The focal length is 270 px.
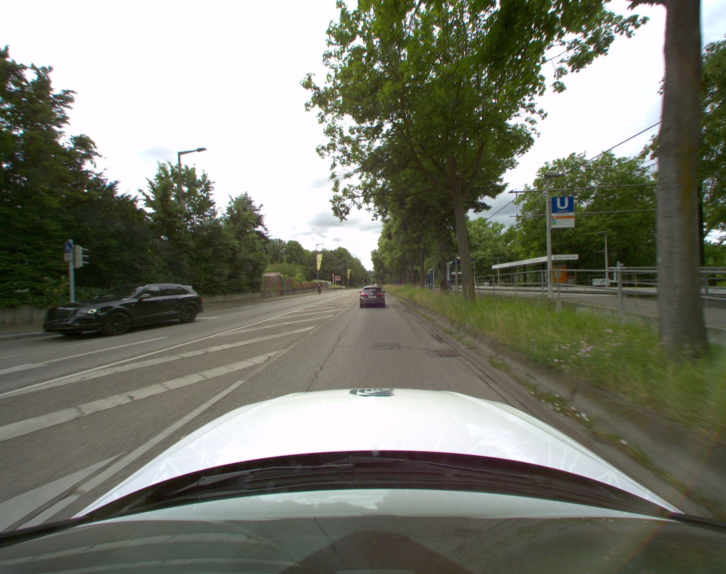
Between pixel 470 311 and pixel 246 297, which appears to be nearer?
pixel 470 311

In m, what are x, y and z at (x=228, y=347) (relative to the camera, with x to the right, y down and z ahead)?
(-3.39, 1.50, 6.61)

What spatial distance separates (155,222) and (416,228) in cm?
1847

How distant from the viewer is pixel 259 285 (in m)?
31.8

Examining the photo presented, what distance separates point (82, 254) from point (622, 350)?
54.4 feet

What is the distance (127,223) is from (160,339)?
9957 millimetres

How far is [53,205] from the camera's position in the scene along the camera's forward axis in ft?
33.8

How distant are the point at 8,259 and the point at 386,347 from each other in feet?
47.6

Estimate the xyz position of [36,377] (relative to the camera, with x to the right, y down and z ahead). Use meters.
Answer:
(-5.42, 1.49, 4.43)

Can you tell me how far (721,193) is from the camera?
46.9 feet

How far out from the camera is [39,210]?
1043 cm

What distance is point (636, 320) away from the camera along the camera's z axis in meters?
4.03

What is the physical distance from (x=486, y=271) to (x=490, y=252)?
374 centimetres

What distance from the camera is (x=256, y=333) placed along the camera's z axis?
8707mm

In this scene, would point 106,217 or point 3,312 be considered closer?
point 3,312

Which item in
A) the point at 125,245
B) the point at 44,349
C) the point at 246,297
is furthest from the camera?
the point at 246,297

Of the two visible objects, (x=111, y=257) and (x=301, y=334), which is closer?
(x=301, y=334)

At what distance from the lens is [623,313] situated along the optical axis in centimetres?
454

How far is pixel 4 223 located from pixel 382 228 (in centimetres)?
1937

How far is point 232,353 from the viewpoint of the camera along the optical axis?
600 cm

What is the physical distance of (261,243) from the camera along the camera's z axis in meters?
32.0

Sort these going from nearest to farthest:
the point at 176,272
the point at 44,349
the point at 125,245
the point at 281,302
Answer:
the point at 44,349, the point at 125,245, the point at 176,272, the point at 281,302

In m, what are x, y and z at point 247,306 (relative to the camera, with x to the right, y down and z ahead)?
(-9.68, 1.66, 21.78)
